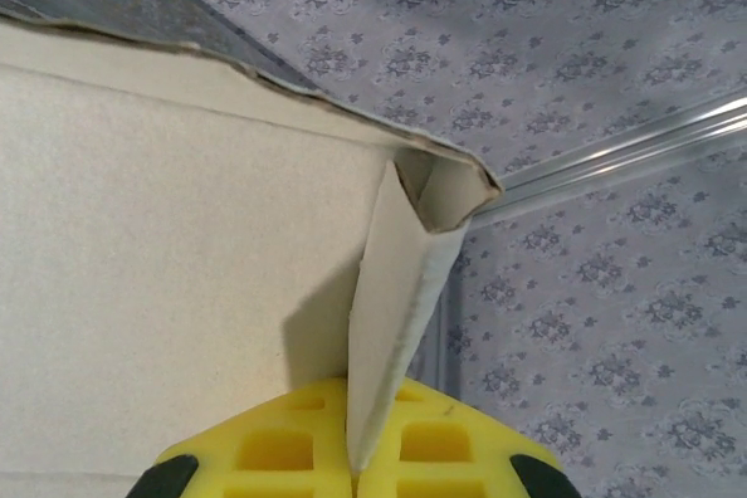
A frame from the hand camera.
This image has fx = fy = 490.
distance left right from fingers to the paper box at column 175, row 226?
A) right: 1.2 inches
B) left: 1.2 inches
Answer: B)
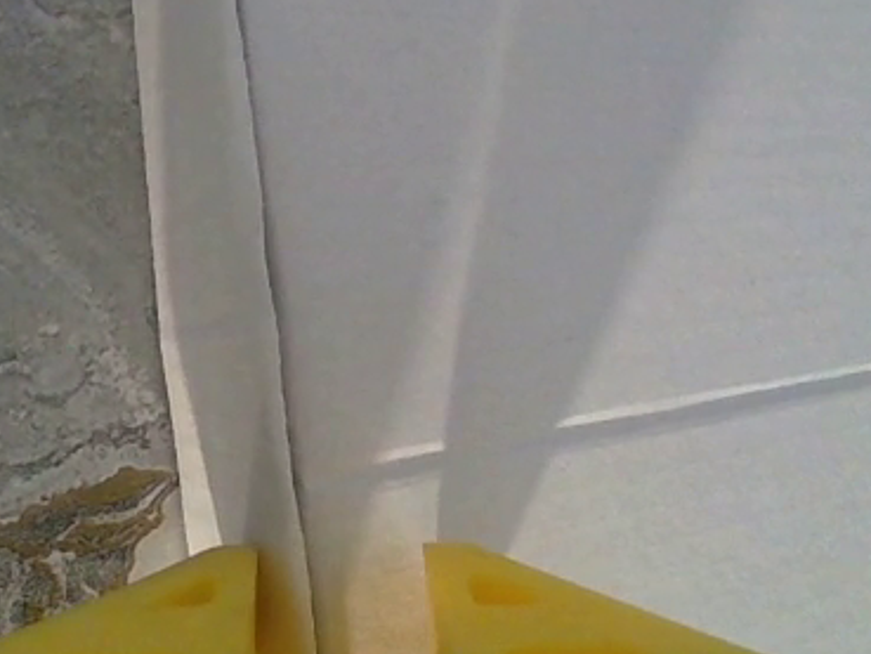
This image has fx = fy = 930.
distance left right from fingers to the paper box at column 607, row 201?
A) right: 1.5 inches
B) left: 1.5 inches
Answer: A)
